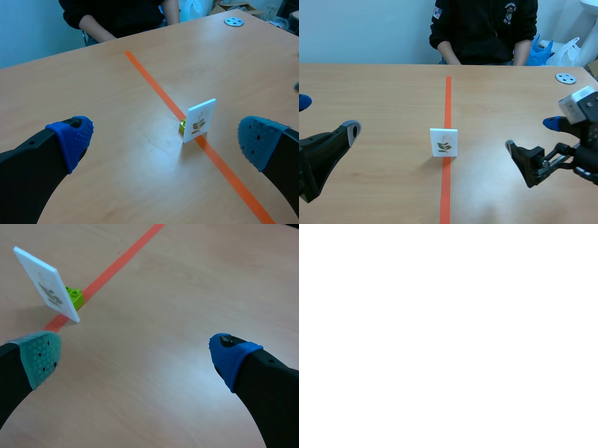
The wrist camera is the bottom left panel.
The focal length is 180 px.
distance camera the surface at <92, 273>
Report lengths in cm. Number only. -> 32.0
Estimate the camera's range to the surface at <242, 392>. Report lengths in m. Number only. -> 0.091
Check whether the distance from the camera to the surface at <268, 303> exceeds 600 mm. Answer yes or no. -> no
